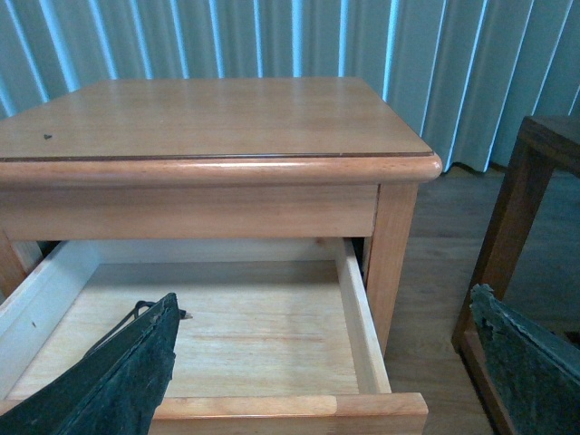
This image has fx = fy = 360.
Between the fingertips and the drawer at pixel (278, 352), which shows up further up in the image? In the image, the fingertips appear further up.
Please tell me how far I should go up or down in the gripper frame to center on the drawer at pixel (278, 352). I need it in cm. The gripper should go 23.5 cm down.
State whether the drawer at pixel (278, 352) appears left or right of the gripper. That's left.
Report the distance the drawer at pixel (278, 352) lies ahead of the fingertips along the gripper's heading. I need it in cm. 17.9 cm more.
